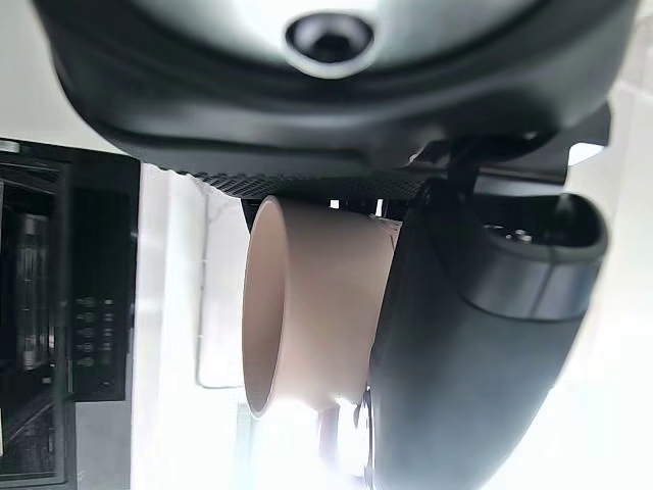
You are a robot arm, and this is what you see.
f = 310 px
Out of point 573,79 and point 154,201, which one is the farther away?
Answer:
Looks like point 154,201.
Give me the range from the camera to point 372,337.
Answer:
Its depth is about 11.1cm.
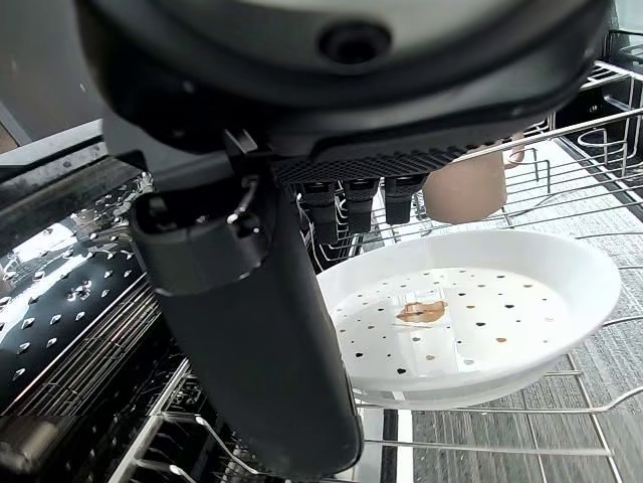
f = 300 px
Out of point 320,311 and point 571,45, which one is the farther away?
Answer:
Looks like point 320,311.
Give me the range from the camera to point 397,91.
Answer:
Its depth is about 4.7cm.
